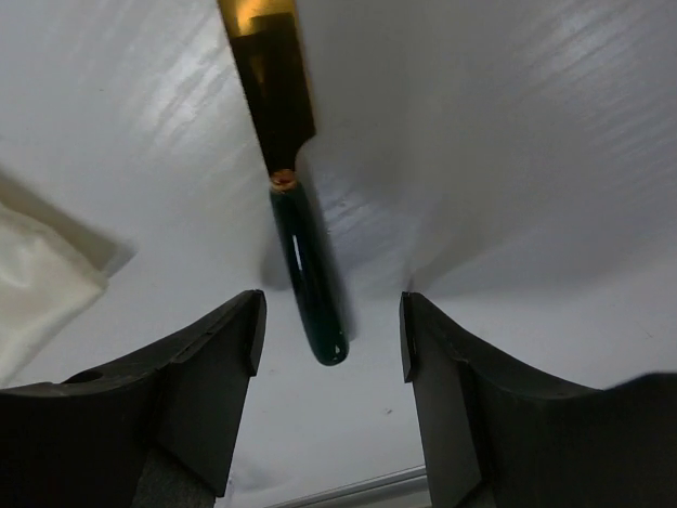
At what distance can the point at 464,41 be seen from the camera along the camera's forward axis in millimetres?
96

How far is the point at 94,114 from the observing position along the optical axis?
11.6 centimetres

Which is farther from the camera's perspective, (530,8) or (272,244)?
(272,244)

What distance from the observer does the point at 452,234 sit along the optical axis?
0.133 meters

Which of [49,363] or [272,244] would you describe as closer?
[272,244]

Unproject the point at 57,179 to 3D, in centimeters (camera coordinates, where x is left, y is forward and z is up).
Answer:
(8.7, 13.2, 2.3)

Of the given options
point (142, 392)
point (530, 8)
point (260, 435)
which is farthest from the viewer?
point (260, 435)

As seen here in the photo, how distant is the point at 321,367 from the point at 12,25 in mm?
153

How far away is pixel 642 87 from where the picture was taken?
0.098 metres

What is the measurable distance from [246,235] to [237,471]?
202 mm

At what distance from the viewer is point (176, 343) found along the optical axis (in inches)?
3.82

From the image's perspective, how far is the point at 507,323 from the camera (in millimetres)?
157

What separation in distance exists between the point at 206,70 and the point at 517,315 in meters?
0.129

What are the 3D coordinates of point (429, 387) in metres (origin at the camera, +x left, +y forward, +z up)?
(-0.023, 0.107, -0.034)

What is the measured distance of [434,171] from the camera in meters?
0.119

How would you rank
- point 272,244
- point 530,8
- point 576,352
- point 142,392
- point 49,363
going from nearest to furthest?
point 142,392 → point 530,8 → point 272,244 → point 576,352 → point 49,363

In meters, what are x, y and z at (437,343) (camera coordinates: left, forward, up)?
(-0.023, 0.098, -0.021)

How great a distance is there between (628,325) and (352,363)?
0.107m

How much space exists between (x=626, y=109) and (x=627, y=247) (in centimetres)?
4.7

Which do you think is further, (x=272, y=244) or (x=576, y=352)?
(x=576, y=352)

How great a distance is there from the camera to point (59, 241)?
0.143 metres

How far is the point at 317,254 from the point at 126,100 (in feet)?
0.226

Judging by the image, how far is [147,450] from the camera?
0.070 m
